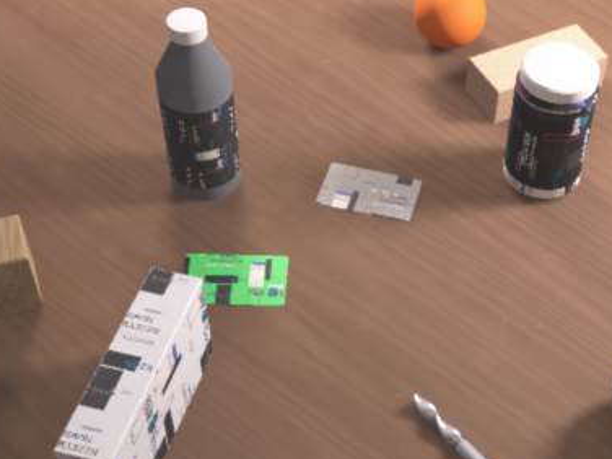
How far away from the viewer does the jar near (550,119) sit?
The camera is 96.7 cm from the jar near (550,119).
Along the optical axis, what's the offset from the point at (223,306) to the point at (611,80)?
Around 18.7 cm deeper.
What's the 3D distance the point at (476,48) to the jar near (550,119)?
24.5 cm or so.
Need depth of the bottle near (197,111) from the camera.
Estimated at 97.3 cm.
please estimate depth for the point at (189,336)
Its depth is about 87.0 cm.
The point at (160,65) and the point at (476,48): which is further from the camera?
I'd go with the point at (476,48).
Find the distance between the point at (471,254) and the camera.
99.9 cm, roughly.
